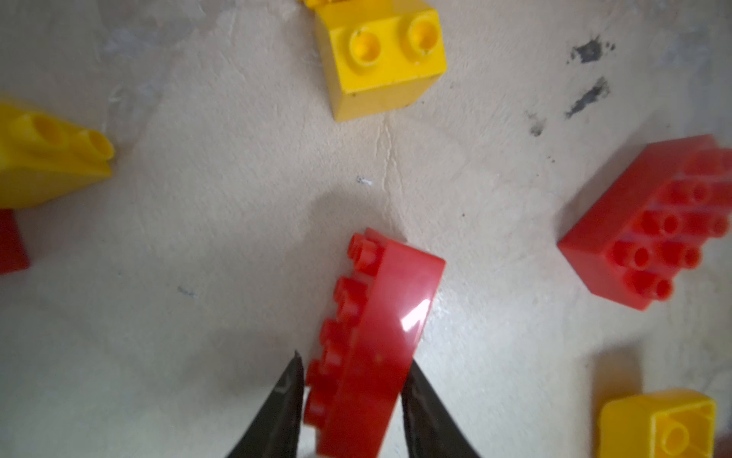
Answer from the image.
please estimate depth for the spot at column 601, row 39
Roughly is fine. Around 0.11 m.
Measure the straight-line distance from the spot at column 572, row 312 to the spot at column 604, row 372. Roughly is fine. Around 0.04 m.
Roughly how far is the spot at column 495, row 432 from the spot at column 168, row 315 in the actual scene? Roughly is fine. Around 0.15 m.
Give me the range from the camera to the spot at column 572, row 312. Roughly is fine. Around 0.12 m.
